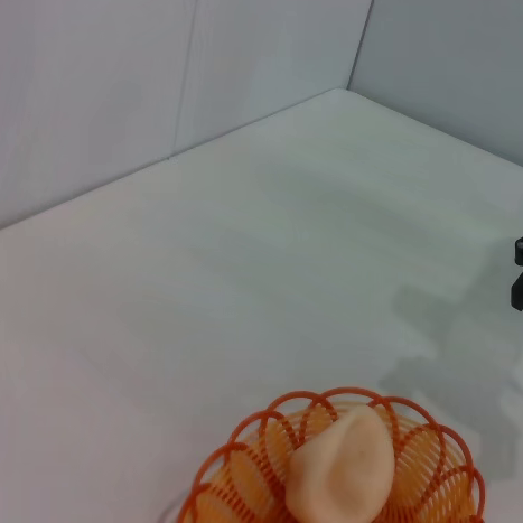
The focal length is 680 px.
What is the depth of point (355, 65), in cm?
93.9
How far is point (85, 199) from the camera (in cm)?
54.9
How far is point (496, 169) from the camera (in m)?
0.852
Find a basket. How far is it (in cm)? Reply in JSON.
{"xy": [436, 478], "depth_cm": 36.8}
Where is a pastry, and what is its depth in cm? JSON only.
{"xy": [341, 465], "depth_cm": 32.8}
